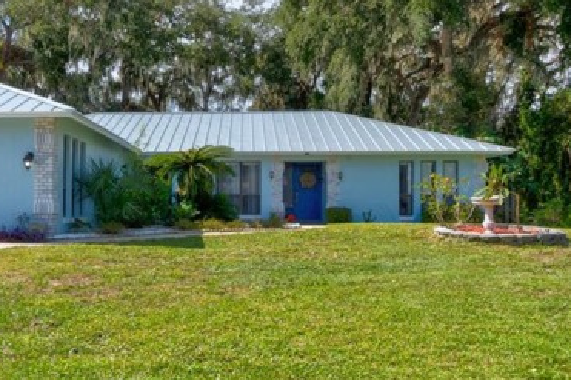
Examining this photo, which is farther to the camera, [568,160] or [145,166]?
[568,160]

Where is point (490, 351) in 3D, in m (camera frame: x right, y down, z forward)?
(1.55, 1.26, 4.92)

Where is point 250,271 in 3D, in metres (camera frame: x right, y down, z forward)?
(-0.51, 1.08, 7.77)

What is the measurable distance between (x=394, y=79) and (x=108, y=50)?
467 inches

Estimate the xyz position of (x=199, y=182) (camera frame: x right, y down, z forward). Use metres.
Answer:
(-2.30, -0.21, 14.93)

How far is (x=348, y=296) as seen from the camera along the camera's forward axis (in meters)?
6.61

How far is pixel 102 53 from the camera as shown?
2380cm

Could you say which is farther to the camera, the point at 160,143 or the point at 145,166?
the point at 160,143

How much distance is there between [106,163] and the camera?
47.9 ft

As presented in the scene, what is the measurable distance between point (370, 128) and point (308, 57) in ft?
19.3

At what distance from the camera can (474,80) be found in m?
22.1

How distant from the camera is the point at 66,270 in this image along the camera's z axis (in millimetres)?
7181

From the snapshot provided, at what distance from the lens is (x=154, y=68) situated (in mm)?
26775

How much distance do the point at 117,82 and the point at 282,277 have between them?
20666mm

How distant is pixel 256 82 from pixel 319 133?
1065cm

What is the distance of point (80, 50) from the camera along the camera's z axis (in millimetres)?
23781

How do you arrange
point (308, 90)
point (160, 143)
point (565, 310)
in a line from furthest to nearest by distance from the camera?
point (308, 90) → point (160, 143) → point (565, 310)

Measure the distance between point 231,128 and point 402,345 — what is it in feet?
48.6

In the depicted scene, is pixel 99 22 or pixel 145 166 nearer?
pixel 145 166

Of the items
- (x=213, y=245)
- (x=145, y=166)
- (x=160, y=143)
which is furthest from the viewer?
(x=160, y=143)

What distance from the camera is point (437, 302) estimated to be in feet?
21.2

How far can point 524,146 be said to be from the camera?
22258 millimetres

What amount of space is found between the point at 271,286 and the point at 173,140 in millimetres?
12030
